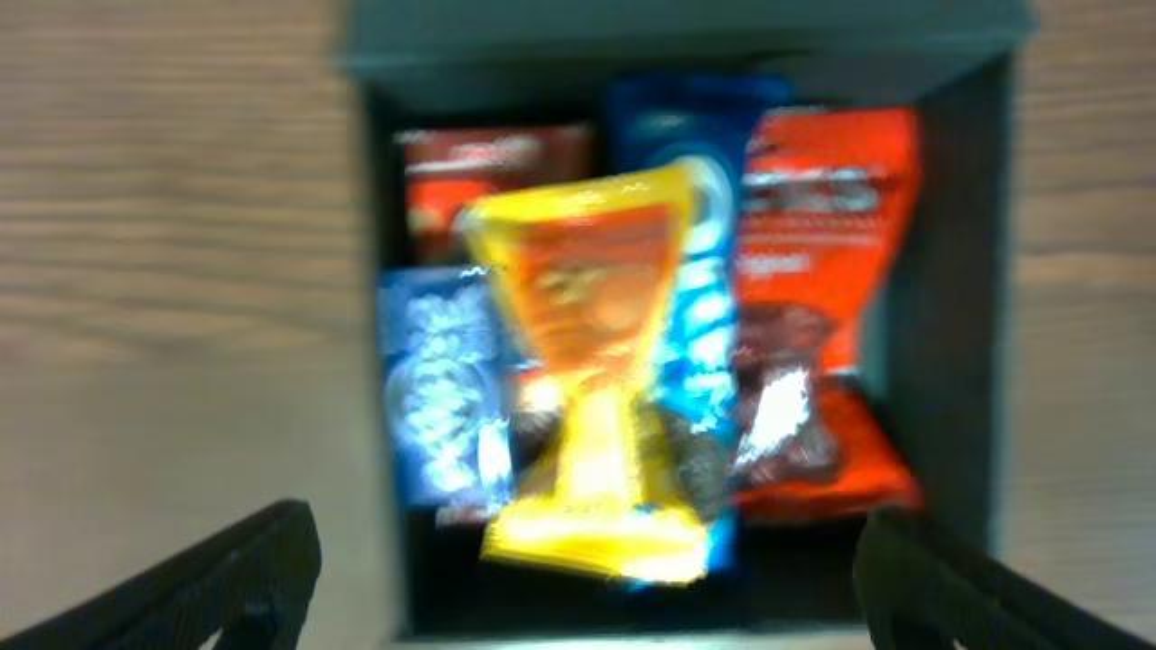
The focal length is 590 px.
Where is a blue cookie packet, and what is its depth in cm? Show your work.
Location: (439, 334)
Opposite edges: (383, 397), (503, 390)
Size in pixels = √((503 − 383)² + (397 − 390)²) = 120 px
Actual size ≈ 3.9 cm
Depth = focal length × actual size / size in pixels = 590 × 3.9 / 120 = 19.2 cm
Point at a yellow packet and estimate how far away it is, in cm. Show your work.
Location: (580, 242)
Opposite edges: (579, 182), (592, 570)
Size in pixels = √((592 − 579)² + (570 − 182)²) = 388 px
Actual size ≈ 11.8 cm
Depth = focal length × actual size / size in pixels = 590 × 11.8 / 388 = 17.9 cm
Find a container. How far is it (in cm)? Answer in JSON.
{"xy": [456, 62], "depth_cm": 16.8}
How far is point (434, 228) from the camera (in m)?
0.197
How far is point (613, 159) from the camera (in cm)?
18.8
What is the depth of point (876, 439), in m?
0.227
